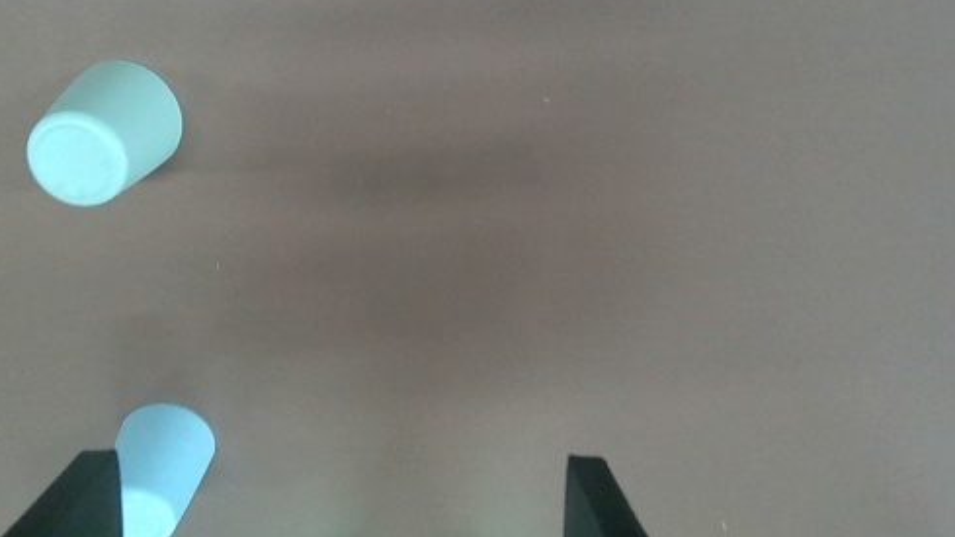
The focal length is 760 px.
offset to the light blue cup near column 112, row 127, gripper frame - left: 6 in / up: 3 in / forward: 10 in
